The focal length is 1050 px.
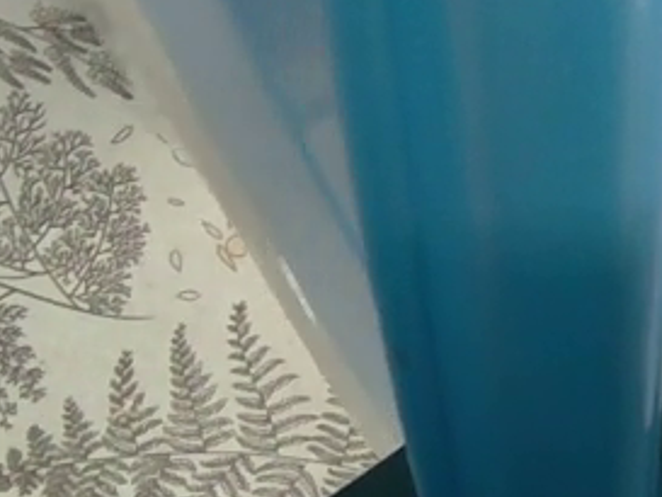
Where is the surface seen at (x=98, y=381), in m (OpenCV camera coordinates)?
(-0.068, 0.041, 0.346)

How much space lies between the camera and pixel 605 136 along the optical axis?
0.061 meters

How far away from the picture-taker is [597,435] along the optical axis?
0.072 m

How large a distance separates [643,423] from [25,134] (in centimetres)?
27.5

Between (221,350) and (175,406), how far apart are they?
0.073 feet

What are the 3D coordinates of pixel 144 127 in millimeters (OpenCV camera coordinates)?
(-53, -36, 335)

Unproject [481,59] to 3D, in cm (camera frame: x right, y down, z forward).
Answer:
(0.9, -1.1, 6.0)

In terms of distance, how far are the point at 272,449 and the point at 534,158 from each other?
32.1 cm

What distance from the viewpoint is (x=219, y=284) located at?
1.163 ft

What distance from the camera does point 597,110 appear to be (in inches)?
2.36

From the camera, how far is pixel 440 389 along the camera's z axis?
74 millimetres

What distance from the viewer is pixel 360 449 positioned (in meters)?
0.388

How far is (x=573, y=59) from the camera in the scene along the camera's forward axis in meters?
0.059

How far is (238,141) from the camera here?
18.9cm

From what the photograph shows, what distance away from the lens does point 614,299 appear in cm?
6.7

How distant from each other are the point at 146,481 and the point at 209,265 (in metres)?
0.072
